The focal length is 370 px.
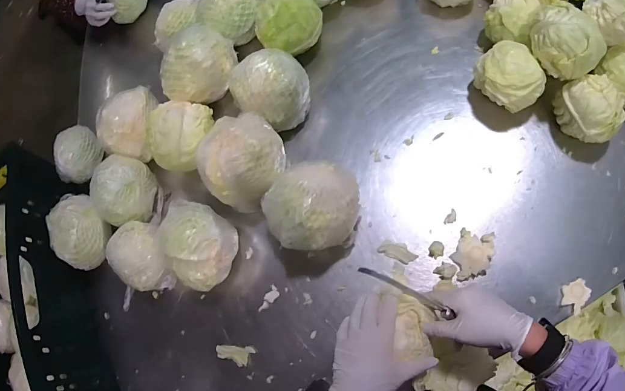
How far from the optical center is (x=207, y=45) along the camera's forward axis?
59.3cm

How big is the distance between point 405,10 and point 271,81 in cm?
34.2

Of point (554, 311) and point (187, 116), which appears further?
point (187, 116)

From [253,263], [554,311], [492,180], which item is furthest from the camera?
[253,263]

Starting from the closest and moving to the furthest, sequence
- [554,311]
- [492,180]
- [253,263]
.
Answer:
[554,311] < [492,180] < [253,263]

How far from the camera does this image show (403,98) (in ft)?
2.053

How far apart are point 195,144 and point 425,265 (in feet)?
1.363

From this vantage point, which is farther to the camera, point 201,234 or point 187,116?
point 187,116

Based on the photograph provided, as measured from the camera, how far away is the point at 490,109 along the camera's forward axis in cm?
58.4

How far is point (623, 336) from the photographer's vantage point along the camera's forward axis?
54.0 centimetres

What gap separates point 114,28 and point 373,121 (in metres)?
0.825

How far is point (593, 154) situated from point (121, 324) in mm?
947

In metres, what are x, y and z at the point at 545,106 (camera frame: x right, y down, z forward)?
(0.403, -0.159, 0.546)

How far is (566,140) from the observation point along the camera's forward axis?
1.727 ft

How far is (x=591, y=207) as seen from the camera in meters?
0.494

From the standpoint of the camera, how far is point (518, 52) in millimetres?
487

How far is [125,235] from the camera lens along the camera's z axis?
56.8 cm

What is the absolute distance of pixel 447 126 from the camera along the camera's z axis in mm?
594

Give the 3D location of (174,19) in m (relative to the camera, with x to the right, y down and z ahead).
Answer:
(-0.304, -0.357, 0.678)

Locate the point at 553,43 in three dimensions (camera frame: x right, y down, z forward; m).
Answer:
(0.350, -0.231, 0.435)

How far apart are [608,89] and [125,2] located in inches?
42.89

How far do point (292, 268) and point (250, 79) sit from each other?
1.008 ft

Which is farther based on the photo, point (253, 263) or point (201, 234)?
point (253, 263)
